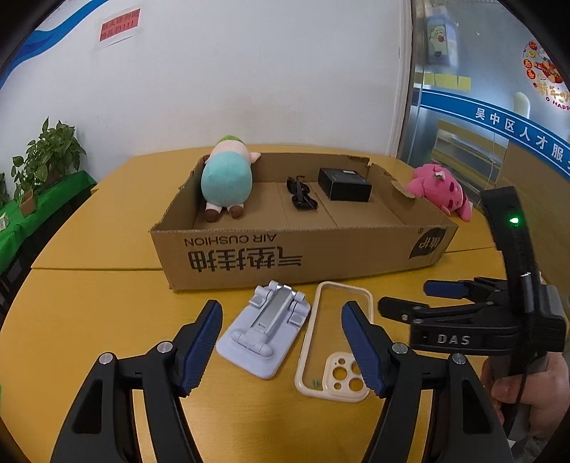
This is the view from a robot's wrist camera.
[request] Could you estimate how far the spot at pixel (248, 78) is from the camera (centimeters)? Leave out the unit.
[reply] 72.8
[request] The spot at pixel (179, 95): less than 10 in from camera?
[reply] No.
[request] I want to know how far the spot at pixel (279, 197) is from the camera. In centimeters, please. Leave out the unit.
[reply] 46.5
